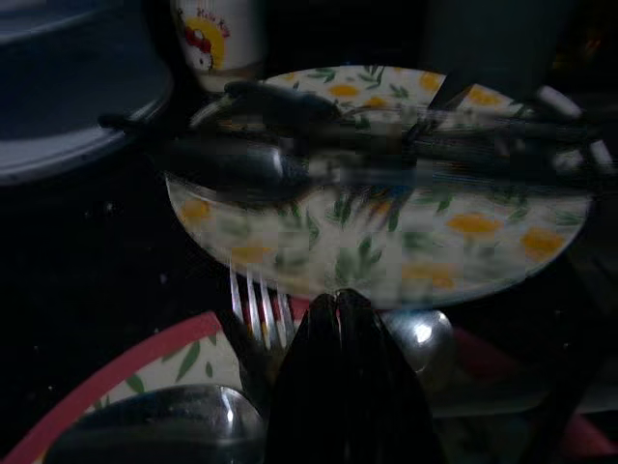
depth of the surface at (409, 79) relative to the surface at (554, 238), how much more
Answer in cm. 10.3 cm.
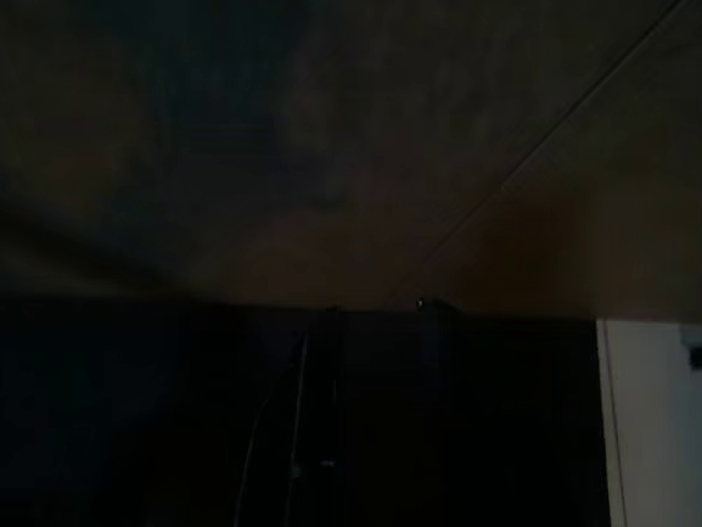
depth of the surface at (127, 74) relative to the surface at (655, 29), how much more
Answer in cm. 2.6 cm.
